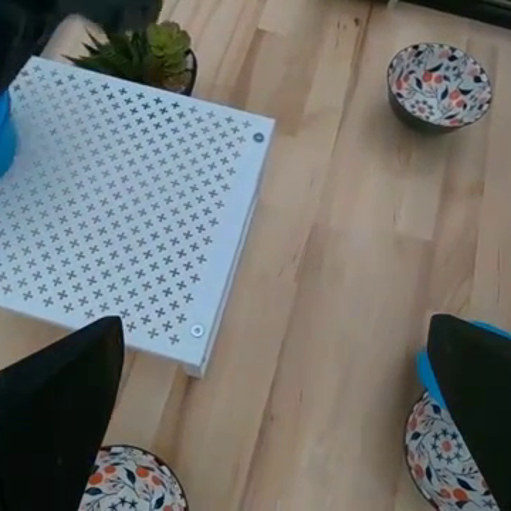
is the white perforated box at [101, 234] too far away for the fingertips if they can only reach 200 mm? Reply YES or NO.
YES

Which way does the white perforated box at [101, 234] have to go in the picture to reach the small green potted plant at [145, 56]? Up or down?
up

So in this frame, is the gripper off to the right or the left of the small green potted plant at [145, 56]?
right

